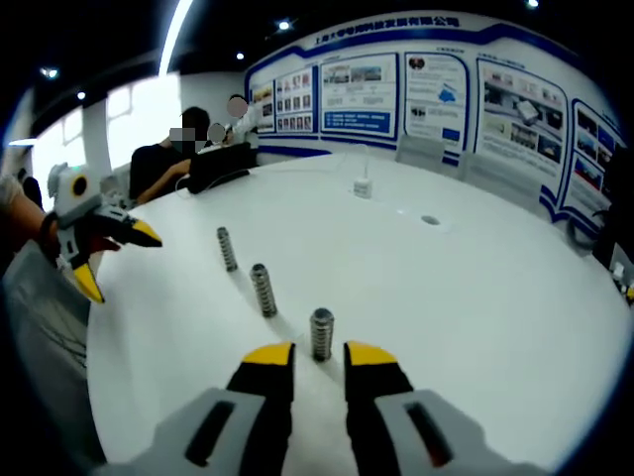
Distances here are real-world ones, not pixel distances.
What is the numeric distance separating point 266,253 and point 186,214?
0.28m

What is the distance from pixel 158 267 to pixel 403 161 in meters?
2.02

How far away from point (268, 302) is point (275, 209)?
0.26 meters

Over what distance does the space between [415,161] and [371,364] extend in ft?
6.56

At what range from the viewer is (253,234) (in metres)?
0.32

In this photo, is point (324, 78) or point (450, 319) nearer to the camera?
point (450, 319)

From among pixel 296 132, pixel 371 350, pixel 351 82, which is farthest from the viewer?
pixel 296 132

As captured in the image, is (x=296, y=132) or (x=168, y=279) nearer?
(x=168, y=279)

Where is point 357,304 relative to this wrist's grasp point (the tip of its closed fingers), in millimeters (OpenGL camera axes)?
(34, 1, -79)

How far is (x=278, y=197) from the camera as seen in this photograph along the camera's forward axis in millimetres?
468

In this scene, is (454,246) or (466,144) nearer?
(454,246)

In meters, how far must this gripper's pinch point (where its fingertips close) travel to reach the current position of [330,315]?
0.02

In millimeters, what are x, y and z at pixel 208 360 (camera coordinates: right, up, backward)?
(-97, -100, -142)

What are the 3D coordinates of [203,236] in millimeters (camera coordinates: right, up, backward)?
(-203, 15, -322)

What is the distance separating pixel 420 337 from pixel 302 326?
112mm

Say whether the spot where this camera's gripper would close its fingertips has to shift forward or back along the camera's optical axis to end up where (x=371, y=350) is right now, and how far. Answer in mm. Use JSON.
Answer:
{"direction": "back", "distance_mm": 36}

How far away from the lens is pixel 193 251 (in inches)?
11.18

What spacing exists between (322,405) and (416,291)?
160 mm

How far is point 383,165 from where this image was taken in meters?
0.85

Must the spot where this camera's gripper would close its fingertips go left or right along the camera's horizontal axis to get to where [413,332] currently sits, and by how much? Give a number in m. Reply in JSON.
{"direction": "right", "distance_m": 0.084}

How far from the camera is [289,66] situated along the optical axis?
2.46 metres

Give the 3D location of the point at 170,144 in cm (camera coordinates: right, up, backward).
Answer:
(-79.9, 54.1, -80.6)

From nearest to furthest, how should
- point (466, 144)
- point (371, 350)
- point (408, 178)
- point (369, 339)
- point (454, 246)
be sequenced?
point (371, 350) → point (369, 339) → point (454, 246) → point (408, 178) → point (466, 144)

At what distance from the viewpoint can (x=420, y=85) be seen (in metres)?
1.42

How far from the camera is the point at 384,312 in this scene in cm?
19.4

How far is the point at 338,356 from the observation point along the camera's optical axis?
155mm

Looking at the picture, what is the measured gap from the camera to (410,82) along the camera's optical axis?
1473 millimetres
